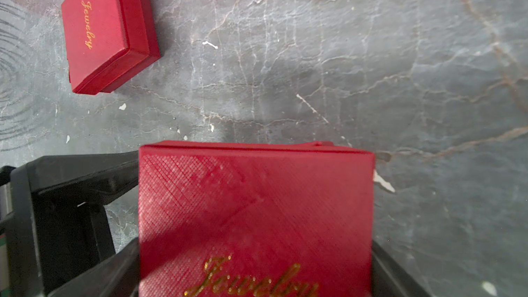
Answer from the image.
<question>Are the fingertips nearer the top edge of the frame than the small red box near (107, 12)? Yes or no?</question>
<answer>no</answer>
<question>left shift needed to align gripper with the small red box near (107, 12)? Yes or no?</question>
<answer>yes</answer>
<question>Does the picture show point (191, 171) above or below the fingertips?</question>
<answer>above</answer>
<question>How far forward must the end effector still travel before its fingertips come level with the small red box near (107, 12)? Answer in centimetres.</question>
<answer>13.2</answer>
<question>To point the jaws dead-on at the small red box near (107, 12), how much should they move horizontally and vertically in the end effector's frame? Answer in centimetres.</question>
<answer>11.3 to the left; 7.3 up</answer>
